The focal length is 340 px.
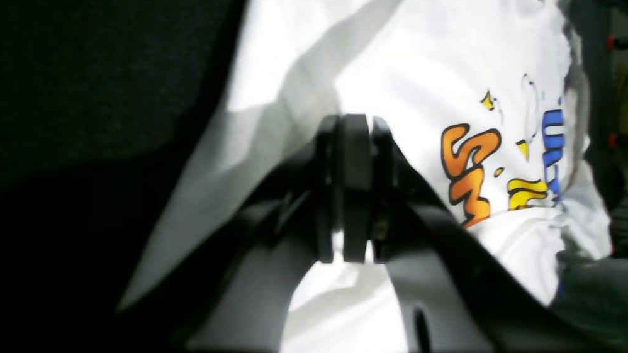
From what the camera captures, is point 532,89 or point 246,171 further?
point 532,89

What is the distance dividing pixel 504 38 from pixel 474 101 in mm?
98

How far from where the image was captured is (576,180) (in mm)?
387

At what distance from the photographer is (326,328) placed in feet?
0.48

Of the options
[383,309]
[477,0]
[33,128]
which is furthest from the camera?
[477,0]

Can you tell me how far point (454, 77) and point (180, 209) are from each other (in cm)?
19.0

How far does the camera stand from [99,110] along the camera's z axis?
10.4cm

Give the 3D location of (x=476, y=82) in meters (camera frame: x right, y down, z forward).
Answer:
(0.120, -0.070, 0.240)

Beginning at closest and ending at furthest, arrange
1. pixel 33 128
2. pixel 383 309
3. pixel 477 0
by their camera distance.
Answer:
pixel 33 128
pixel 383 309
pixel 477 0

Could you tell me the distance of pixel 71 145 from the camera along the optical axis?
101mm

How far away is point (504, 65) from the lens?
28.0 centimetres

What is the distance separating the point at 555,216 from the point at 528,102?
13.0cm

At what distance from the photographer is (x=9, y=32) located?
9.2cm

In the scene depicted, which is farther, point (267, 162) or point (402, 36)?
point (402, 36)

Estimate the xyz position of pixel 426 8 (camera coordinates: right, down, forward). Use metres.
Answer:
(0.069, -0.103, 0.199)

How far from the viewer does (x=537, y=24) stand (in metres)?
0.33

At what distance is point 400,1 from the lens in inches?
7.02

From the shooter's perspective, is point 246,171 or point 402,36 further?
point 402,36

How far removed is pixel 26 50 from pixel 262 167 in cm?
7.1

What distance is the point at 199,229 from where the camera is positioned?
0.12m

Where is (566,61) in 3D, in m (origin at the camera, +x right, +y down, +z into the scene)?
(0.310, -0.142, 0.383)

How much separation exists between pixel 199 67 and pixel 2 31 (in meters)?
0.05

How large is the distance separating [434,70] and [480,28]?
86 millimetres
